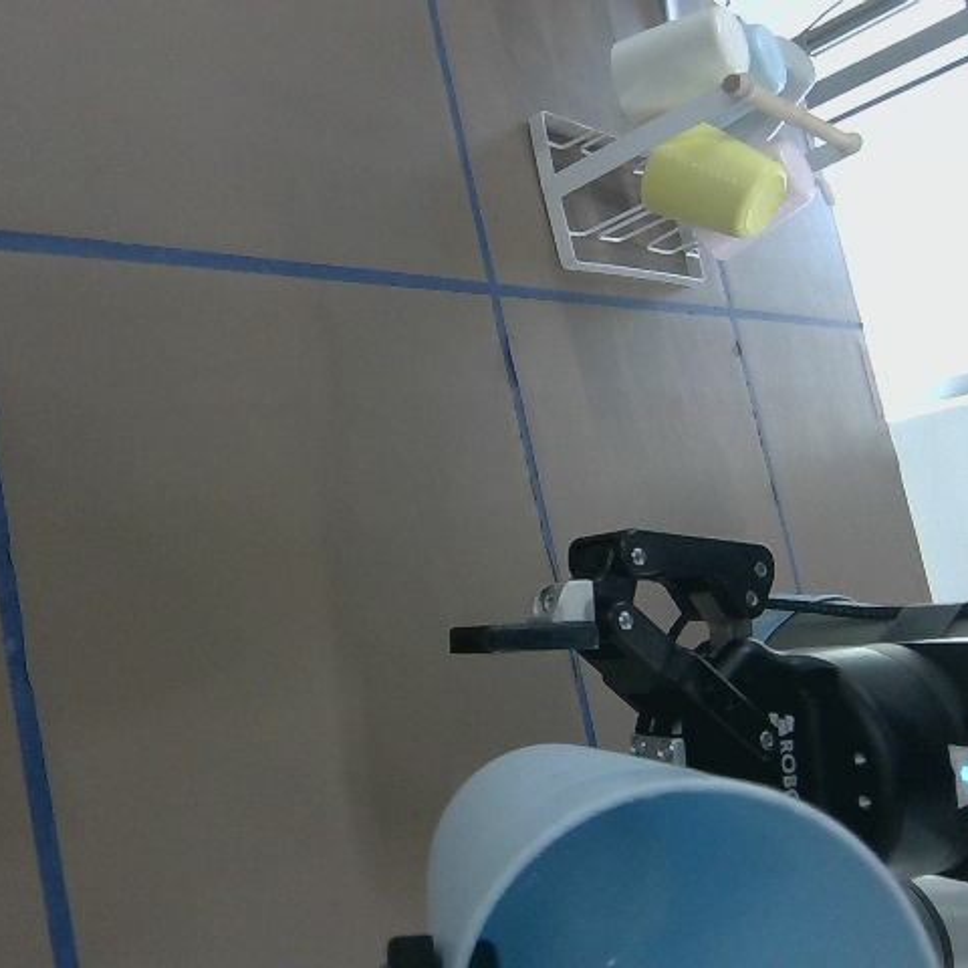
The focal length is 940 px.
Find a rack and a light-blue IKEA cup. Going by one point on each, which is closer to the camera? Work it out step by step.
Rack: at (606, 230), depth: about 81.5 cm
Light-blue IKEA cup: at (672, 878), depth: about 22.7 cm
Compare the depths: 22.7 < 81.5
Closer: light-blue IKEA cup
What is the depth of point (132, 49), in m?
0.51
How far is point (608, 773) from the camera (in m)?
0.20
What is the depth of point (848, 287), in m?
1.25
